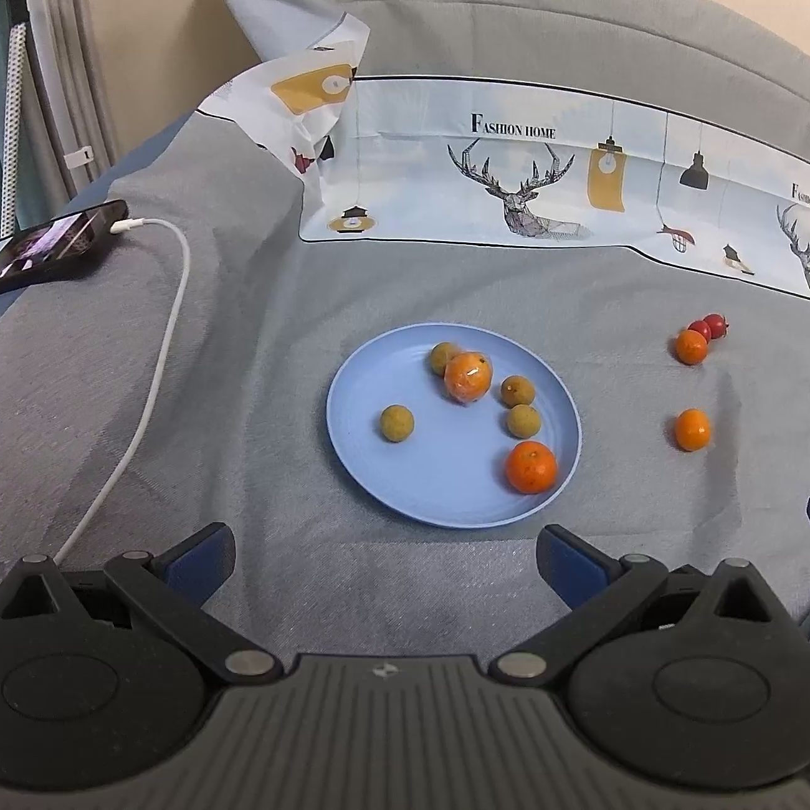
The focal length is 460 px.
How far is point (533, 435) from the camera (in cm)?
34.9
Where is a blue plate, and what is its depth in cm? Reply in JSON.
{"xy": [364, 436], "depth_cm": 34.7}
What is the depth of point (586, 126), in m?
0.54
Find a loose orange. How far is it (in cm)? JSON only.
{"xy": [691, 429], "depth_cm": 34.3}
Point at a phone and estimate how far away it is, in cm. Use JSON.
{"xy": [37, 252], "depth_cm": 22.4}
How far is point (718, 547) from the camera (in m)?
0.29
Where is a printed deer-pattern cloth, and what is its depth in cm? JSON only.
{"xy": [526, 181], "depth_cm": 60.4}
